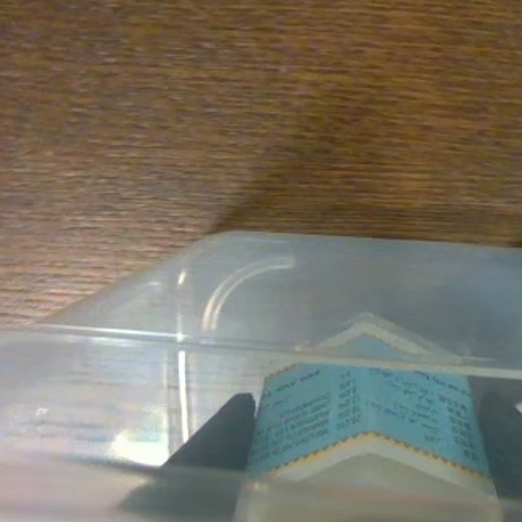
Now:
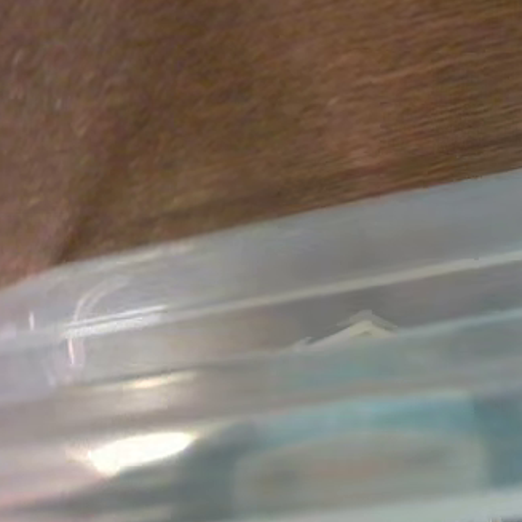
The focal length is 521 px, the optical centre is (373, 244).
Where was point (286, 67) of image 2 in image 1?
out of view
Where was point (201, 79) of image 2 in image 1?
[439, 87]
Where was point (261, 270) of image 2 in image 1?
[428, 284]
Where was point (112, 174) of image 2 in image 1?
[313, 153]
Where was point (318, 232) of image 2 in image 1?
[499, 263]
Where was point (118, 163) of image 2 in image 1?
[324, 144]
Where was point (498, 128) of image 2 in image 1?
out of view
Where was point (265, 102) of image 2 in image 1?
[494, 128]
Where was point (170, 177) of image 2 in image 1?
[371, 172]
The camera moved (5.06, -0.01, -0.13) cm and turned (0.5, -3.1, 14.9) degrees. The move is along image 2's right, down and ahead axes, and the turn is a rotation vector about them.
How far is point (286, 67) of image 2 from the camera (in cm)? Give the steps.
Match in image 1: out of view, so can't triangulate
Depth by eye ~ 11.5 cm
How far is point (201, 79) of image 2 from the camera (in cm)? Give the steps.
Match in image 1: (439, 87)
Lens distortion: small
Without the rotation = (439, 87) rotated by (-0.5, 3.1, -14.9) degrees = (425, 76)
Parallax in x = 425 - 201 = 224 px
Pixels from centre = 425 - 373 = 52 px
Depth = (focal length * move right - pixels from centre * move ahead) / parallax = (521 * 5.06 - 52 * (-0.13)) / 224 = (2636.26 - (-6.76)) / 224 = 2643.02 / 224 = 11.8 cm
